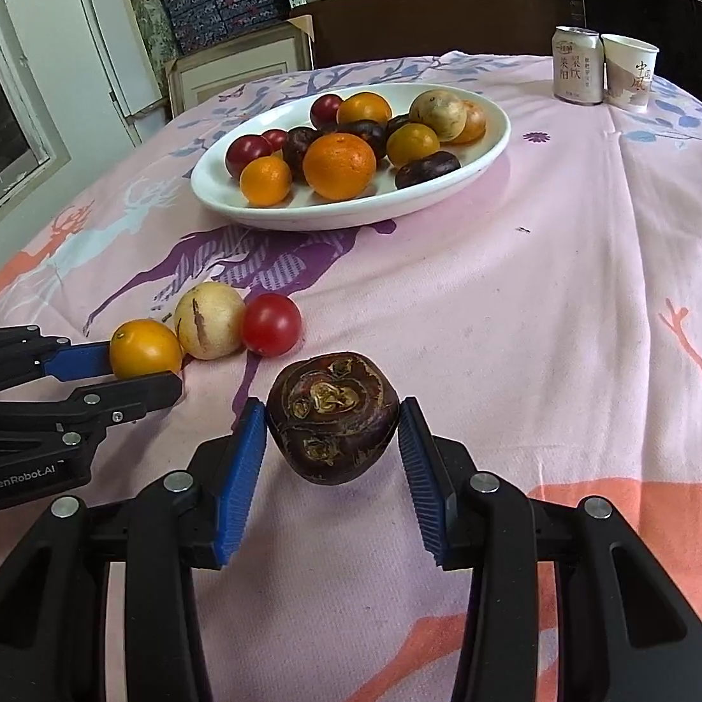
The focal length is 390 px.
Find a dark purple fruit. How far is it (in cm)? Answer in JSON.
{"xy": [332, 408], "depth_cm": 11.3}
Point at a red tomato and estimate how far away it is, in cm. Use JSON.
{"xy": [272, 324], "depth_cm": 17.5}
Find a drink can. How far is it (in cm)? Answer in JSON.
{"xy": [577, 48], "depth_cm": 29.6}
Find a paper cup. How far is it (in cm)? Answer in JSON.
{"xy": [626, 94], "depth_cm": 30.0}
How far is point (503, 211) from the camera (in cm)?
22.5
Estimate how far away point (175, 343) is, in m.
0.182
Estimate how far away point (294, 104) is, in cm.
37.3
